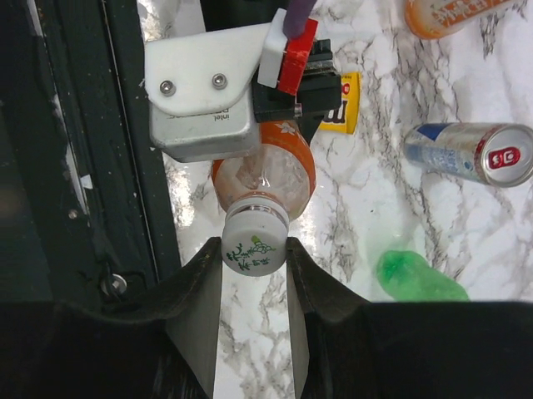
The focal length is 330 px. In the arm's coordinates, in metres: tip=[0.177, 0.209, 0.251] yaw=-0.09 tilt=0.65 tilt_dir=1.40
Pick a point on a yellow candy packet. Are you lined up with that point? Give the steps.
Yellow candy packet: at (341, 120)
Where the gripper would land if lowered vertically: (255, 244)
Offset right in the picture ≈ 0.102 m
Offset up in the picture ≈ 0.060 m
Picture right, in the arm's axes = (cos(yaw), sin(yaw)) = (cos(-0.09), sin(-0.09)) = (0.996, -0.090)
Picture up, in the arm's axes = (-sin(yaw), cos(yaw)) = (0.090, 0.996)
Move = offset right * picture right + offset up * picture up = 0.102 * (0.996, -0.090) + 0.060 * (0.090, 0.996) = (0.107, 0.051) m
Goal = tip + move = (0.177, 0.209) + (0.107, 0.051) = (0.284, 0.260) m
Distance to move = sqrt(0.107^2 + 0.051^2) = 0.119 m
Lined up (within 0.02 m)? 0.119 >= 0.02, so no
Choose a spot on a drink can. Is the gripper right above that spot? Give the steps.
Drink can: at (491, 154)
Where the gripper would land if lowered vertically: (255, 244)
Offset right in the picture ≈ 0.191 m
Offset up in the picture ≈ 0.031 m
Picture right, in the arm's axes = (cos(yaw), sin(yaw)) = (cos(-0.09), sin(-0.09)) = (0.996, -0.090)
Picture up, in the arm's axes = (-sin(yaw), cos(yaw)) = (0.090, 0.996)
Move = offset right * picture right + offset up * picture up = 0.191 * (0.996, -0.090) + 0.031 * (0.090, 0.996) = (0.193, 0.014) m
Goal = tip + move = (0.177, 0.209) + (0.193, 0.014) = (0.370, 0.223) m
Distance to move = sqrt(0.193^2 + 0.014^2) = 0.194 m
Lined up (within 0.02 m)? 0.194 >= 0.02, so no
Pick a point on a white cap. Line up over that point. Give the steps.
White cap: at (256, 228)
Where the gripper would land if lowered vertically: (255, 244)
Offset right in the picture ≈ 0.000 m
Offset up in the picture ≈ 0.013 m
Picture right, in the arm's axes = (cos(yaw), sin(yaw)) = (cos(-0.09), sin(-0.09)) = (0.996, -0.090)
Picture up, in the arm's axes = (-sin(yaw), cos(yaw)) = (0.090, 0.996)
Move = offset right * picture right + offset up * picture up = 0.000 * (0.996, -0.090) + 0.013 * (0.090, 0.996) = (0.001, 0.013) m
Goal = tip + move = (0.177, 0.209) + (0.001, 0.013) = (0.178, 0.222) m
Distance to move = sqrt(0.001^2 + 0.013^2) = 0.013 m
Lined up to begin with (within 0.02 m)? 0.013 < 0.02, so yes
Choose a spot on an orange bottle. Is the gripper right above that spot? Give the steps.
Orange bottle: at (430, 18)
Where the gripper would land if lowered vertically: (255, 244)
Offset right in the picture ≈ 0.174 m
Offset up in the picture ≈ 0.153 m
Picture right, in the arm's axes = (cos(yaw), sin(yaw)) = (cos(-0.09), sin(-0.09)) = (0.996, -0.090)
Picture up, in the arm's axes = (-sin(yaw), cos(yaw)) = (0.090, 0.996)
Move = offset right * picture right + offset up * picture up = 0.174 * (0.996, -0.090) + 0.153 * (0.090, 0.996) = (0.187, 0.137) m
Goal = tip + move = (0.177, 0.209) + (0.187, 0.137) = (0.364, 0.346) m
Distance to move = sqrt(0.187^2 + 0.137^2) = 0.232 m
Lined up (within 0.02 m)? 0.232 >= 0.02, so no
